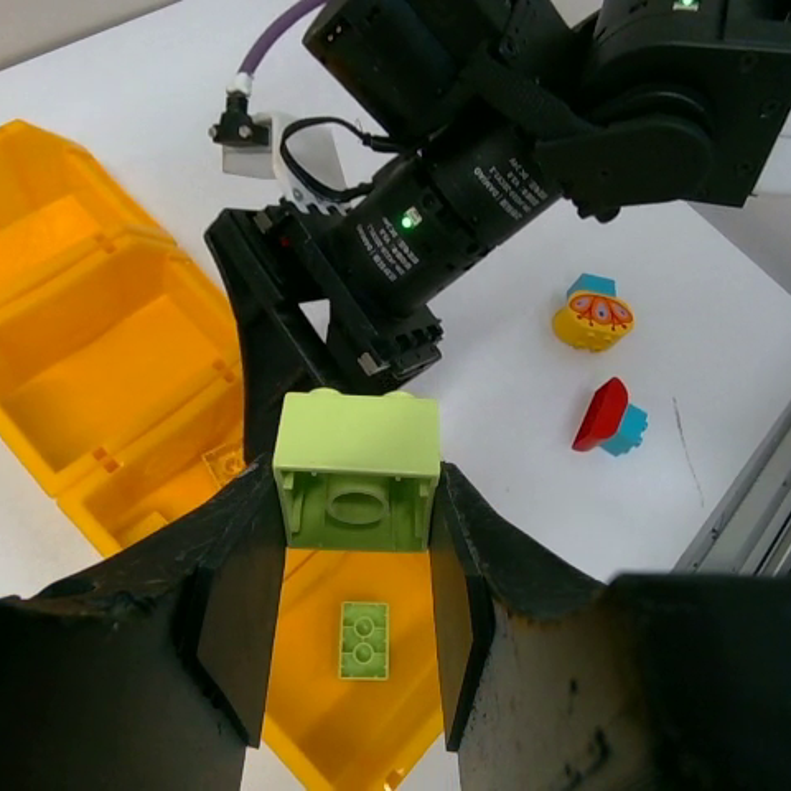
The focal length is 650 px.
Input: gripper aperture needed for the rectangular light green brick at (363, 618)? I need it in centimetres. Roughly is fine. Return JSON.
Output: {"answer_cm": 3}
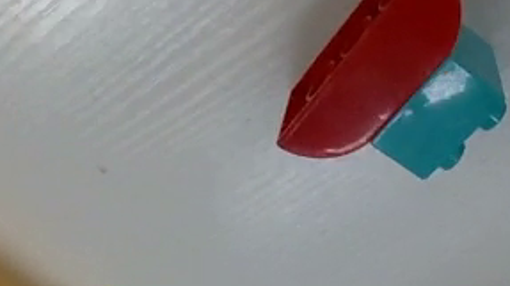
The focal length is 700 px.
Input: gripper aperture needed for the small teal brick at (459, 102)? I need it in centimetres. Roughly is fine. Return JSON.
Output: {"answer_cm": 2}
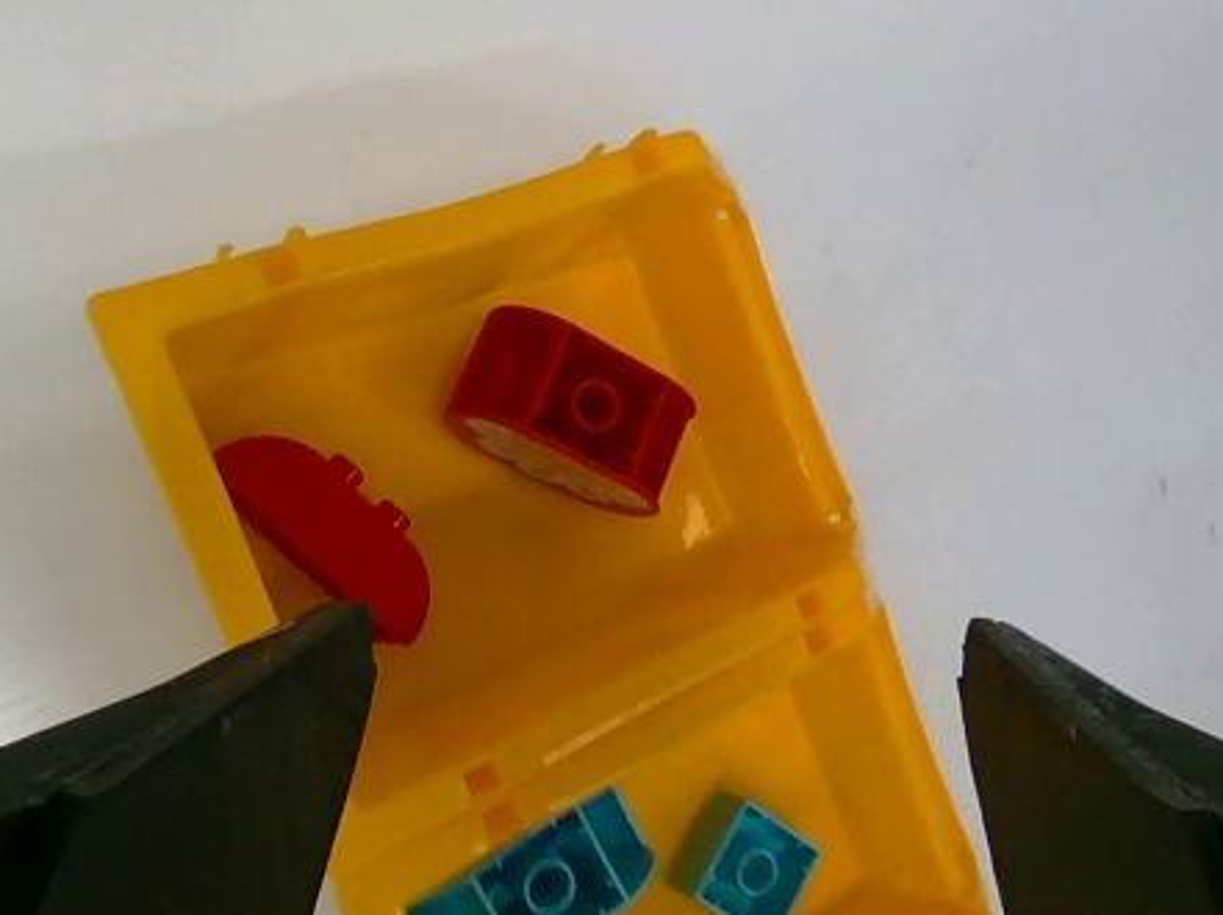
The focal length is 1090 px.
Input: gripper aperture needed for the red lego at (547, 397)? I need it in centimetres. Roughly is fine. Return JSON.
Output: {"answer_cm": 4}
